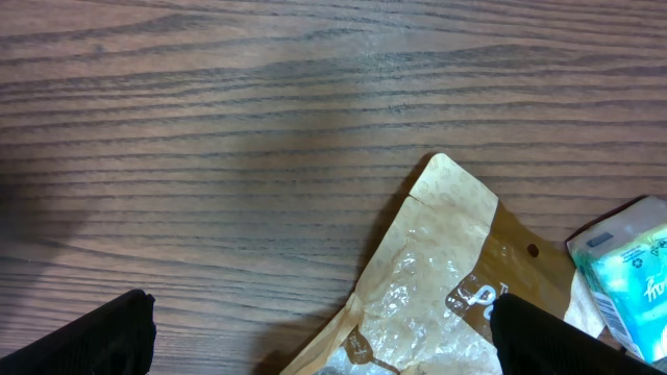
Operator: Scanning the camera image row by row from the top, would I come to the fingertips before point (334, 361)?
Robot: Yes.
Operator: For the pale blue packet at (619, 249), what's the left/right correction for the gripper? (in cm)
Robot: Approximately 14.2 centimeters right.
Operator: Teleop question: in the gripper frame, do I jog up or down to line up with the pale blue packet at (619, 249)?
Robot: You'd move down.
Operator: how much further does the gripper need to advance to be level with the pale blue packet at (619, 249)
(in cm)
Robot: Estimated 6.6 centimeters.
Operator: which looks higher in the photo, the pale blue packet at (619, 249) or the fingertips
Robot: In the photo, the pale blue packet at (619, 249) appears higher than the fingertips.
